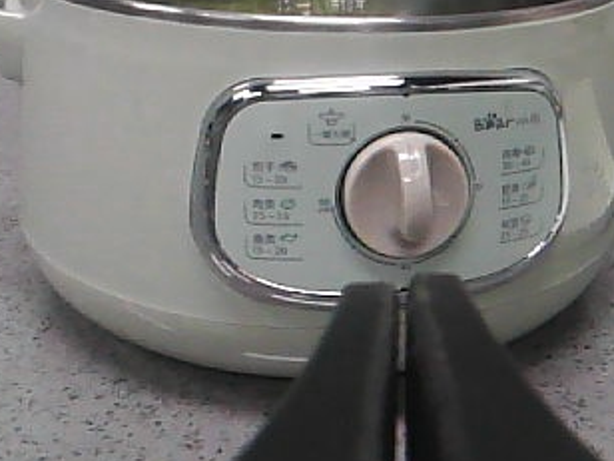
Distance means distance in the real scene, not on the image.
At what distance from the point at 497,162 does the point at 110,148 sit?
0.121 m

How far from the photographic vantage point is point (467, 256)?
307 mm

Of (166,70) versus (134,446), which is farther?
(134,446)

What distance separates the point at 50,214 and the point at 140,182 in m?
0.052

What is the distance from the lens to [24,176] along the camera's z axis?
0.369 m

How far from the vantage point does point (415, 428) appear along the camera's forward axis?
10.5cm

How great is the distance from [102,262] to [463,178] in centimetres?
12.2

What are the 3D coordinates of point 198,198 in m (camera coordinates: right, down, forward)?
(-0.032, -0.010, 0.301)

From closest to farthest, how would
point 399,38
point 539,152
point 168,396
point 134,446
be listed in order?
point 399,38
point 539,152
point 134,446
point 168,396

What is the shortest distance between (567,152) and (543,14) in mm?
48

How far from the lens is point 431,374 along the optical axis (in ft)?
0.312

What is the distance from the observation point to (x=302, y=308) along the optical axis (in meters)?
0.308

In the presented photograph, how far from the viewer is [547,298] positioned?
34.3 centimetres

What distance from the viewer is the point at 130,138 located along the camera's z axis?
311mm

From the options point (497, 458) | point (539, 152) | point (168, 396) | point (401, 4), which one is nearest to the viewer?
point (497, 458)

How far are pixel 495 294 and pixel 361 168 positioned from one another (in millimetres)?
69

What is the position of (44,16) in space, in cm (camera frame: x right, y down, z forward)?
(-8.6, -7.0, 32.6)

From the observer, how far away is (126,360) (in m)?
0.372

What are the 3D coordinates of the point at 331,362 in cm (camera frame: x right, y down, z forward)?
(0.2, 1.3, 9.8)

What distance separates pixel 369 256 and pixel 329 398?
209 millimetres

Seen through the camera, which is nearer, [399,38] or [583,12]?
[399,38]

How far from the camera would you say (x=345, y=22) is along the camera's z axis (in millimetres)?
282

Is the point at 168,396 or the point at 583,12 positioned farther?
the point at 168,396
